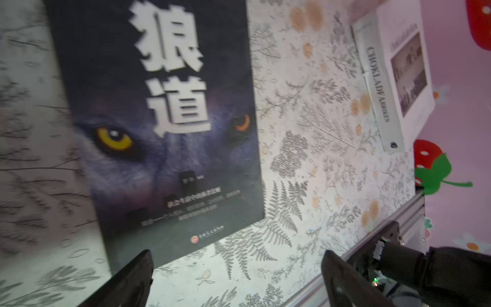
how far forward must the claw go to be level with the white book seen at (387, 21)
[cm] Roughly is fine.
29

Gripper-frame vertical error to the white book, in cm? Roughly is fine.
up 15

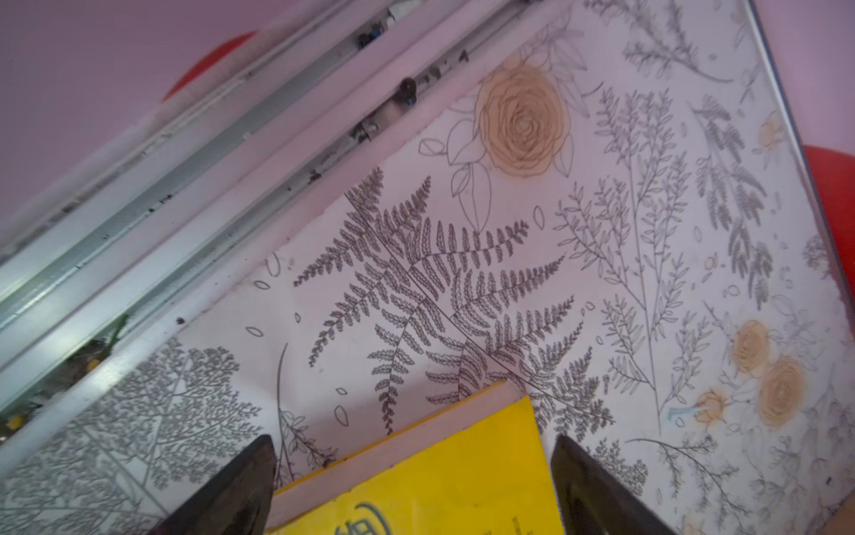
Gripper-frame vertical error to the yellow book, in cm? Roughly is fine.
down 4

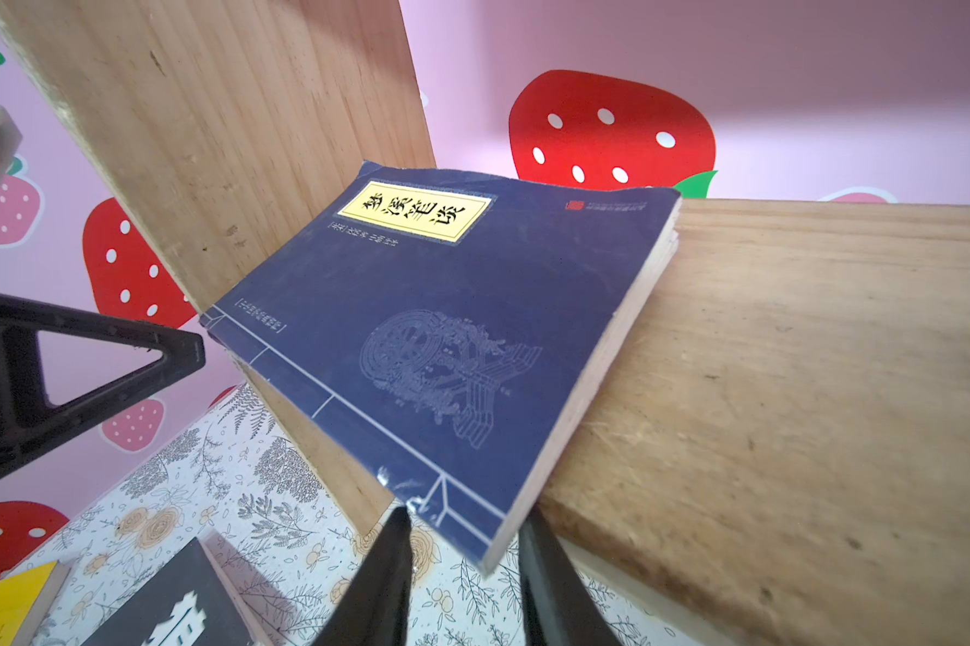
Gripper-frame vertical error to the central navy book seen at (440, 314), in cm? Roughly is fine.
up 3

